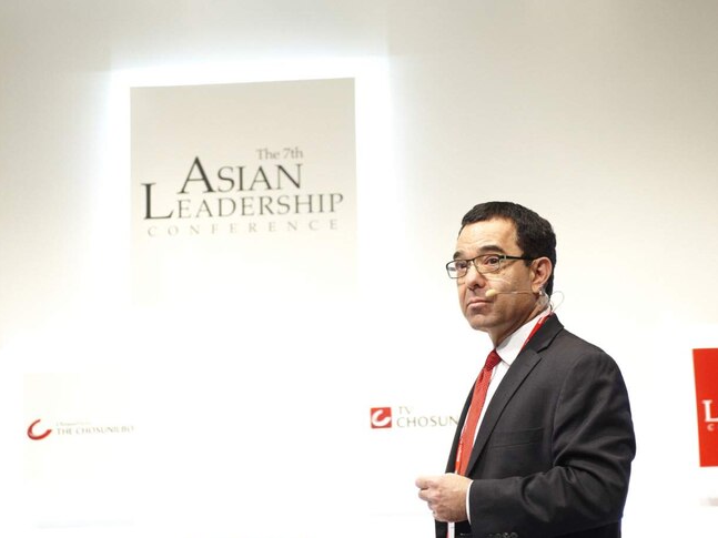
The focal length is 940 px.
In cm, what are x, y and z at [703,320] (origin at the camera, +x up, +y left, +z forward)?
(-20, -137, 375)

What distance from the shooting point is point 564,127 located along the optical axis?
3.86m

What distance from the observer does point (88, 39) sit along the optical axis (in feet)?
13.1

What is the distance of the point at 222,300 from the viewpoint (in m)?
3.78

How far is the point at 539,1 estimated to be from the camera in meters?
3.92

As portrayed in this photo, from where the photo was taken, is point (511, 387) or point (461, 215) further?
point (461, 215)

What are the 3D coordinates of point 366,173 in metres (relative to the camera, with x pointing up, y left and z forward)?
(0.40, -0.03, 3.88)

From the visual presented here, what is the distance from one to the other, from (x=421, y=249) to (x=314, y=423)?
824 mm

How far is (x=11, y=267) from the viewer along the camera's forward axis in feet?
12.8

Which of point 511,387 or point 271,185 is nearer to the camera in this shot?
point 511,387

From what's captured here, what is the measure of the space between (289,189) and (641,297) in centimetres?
149

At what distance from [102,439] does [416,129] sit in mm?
1788

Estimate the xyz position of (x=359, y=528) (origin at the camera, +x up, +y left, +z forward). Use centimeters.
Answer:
(-102, 0, 368)

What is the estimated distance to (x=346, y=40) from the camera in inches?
156

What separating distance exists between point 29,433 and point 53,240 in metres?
0.80

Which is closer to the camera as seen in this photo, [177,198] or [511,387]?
[511,387]

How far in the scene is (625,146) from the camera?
385cm

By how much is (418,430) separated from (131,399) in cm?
115

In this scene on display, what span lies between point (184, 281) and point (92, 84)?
37.7 inches

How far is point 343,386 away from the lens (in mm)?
3705

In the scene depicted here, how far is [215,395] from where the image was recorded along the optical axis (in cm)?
373
